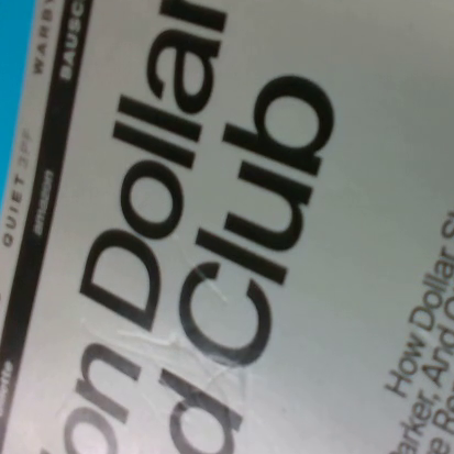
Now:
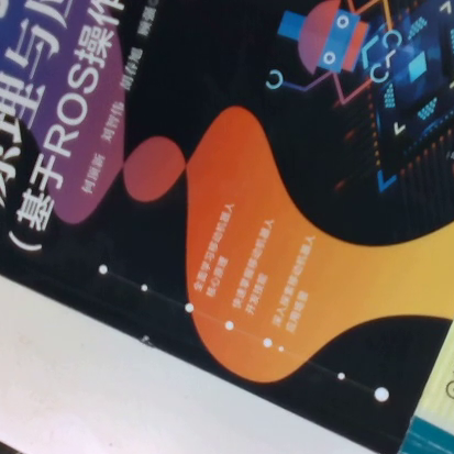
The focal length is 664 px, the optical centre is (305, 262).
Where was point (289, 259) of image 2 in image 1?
out of view
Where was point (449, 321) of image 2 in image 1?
out of view
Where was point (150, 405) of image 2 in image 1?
out of view
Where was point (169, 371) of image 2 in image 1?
out of view
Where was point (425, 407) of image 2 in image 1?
out of view
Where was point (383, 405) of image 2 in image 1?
out of view
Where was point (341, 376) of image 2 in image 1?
out of view
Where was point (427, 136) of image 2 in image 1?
out of view
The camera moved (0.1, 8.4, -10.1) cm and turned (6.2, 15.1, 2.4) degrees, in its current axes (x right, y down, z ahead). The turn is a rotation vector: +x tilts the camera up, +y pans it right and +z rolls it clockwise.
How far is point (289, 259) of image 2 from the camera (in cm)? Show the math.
Match in image 1: out of view, so can't triangulate
Depth by eye ≈ 23.4 cm
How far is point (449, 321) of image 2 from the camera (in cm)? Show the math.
Match in image 1: out of view, so can't triangulate
Depth by eye ≈ 22.0 cm
